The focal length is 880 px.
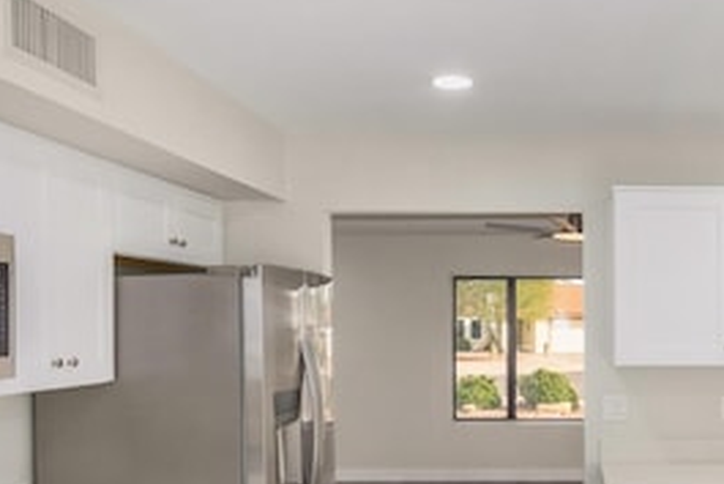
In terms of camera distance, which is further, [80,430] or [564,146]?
[564,146]

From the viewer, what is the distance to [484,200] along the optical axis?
4229 mm

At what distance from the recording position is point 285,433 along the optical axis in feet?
11.5

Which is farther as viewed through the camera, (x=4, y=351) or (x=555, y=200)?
(x=555, y=200)

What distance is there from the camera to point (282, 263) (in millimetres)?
4385

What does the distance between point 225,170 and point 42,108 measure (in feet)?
3.55

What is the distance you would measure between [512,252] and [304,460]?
5346mm

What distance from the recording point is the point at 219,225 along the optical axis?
441 centimetres

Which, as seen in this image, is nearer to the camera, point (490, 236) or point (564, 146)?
point (564, 146)

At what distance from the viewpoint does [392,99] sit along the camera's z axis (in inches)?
143

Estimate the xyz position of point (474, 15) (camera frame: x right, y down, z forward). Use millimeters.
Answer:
(336, -658, 2623)

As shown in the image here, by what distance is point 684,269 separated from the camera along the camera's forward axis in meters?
3.64

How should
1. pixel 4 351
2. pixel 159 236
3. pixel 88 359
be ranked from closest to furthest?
pixel 4 351 → pixel 88 359 → pixel 159 236

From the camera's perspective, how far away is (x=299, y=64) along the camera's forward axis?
127 inches

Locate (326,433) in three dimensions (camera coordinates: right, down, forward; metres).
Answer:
(-0.14, 0.82, 3.81)

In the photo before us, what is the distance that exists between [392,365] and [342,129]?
487 cm

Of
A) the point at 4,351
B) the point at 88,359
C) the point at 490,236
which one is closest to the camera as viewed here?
the point at 4,351

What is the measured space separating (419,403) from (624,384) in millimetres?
4859

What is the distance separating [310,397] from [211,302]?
24.6 inches

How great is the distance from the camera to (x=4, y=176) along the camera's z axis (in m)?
2.80

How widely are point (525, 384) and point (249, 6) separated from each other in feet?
21.7

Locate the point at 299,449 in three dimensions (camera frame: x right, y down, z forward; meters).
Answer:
(-0.24, 0.84, 3.61)

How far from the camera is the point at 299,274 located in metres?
3.73
